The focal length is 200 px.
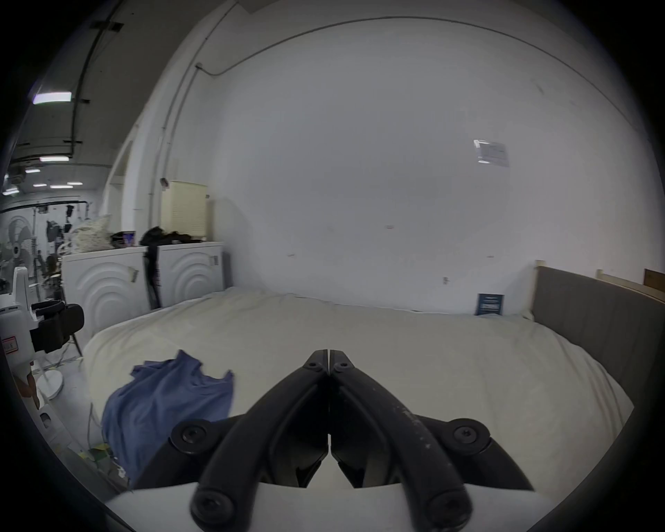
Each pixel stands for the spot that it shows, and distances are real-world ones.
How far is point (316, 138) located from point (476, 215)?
112.4cm

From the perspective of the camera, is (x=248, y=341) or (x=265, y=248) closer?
(x=248, y=341)

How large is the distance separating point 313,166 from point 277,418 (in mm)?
1347

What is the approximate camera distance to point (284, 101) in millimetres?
1200

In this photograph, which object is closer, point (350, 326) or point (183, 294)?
point (350, 326)

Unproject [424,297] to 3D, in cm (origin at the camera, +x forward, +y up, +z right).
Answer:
(104.3, -17.8, 52.6)

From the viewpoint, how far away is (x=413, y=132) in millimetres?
945

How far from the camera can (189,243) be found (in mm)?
1140

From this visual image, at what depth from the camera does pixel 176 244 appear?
1009 mm

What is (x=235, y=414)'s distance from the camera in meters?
0.310

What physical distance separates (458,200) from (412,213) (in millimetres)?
284

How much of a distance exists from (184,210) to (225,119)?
1086 mm

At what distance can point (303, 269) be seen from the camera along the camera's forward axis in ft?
4.246

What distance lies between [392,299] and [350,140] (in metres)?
1.022

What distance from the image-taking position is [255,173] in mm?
1359

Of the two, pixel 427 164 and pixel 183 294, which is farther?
pixel 183 294

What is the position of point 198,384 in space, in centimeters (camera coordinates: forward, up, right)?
(37.3, -30.6, -34.8)

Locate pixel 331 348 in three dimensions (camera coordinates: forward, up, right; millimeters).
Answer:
(634, -278, -5)

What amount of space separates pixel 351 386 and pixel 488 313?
125.3 cm

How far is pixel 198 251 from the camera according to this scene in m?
1.180

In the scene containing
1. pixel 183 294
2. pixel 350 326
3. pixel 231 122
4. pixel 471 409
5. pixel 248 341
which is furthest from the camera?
pixel 231 122

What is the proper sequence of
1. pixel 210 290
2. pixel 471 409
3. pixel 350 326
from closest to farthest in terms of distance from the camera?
pixel 471 409
pixel 350 326
pixel 210 290

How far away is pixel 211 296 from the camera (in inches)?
41.43
